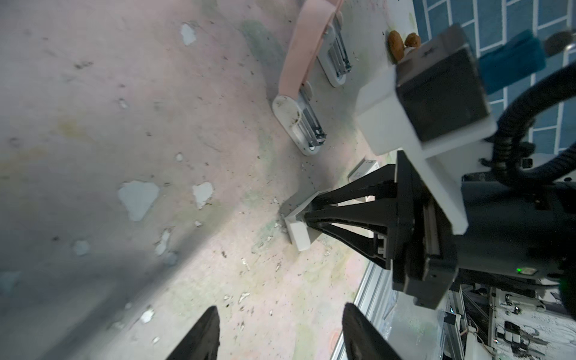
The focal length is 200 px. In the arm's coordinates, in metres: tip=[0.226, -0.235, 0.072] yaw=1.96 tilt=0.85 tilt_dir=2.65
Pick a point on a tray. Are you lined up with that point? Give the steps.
Tray: pixel (298, 233)
Where the gripper would land if lowered vertically: (218, 277)
Gap right in the picture ≈ 0.069 m
Gap up in the picture ≈ 0.023 m
Picture right, in the arm's axes = (cos(yaw), sin(yaw)) = (cos(1.96), sin(1.96)) = (-0.379, 0.925)
Picture up, in the arm's axes = (-sin(yaw), cos(yaw)) = (-0.925, -0.379)
Move = gap right × picture right + gap up × picture up = 0.069 × (-0.379, 0.925) + 0.023 × (-0.925, -0.379) = (-0.047, 0.055) m
Target = tip + move = (0.226, -0.235) + (-0.047, 0.055) = (0.179, -0.180) m
Length of the move = √((-0.047)² + 0.055²) = 0.072 m
Lined up (within 0.02 m)? 0.072 ≥ 0.02, so no
